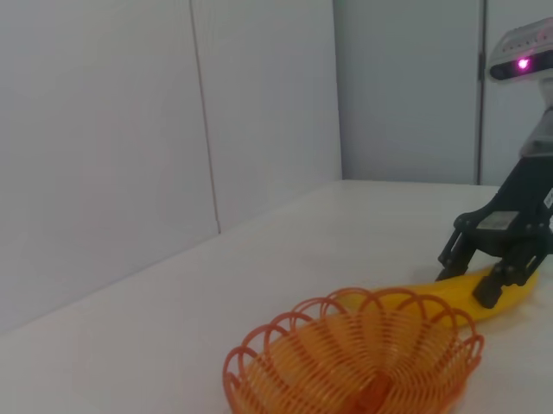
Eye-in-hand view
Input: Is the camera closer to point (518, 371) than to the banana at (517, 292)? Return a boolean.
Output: true
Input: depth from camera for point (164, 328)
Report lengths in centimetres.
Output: 48.1 centimetres
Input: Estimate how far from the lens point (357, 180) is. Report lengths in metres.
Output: 1.043 metres
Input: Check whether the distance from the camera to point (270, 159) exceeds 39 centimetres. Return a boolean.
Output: true
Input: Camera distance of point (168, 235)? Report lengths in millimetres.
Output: 670 millimetres
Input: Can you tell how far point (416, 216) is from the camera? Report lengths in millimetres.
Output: 758 millimetres
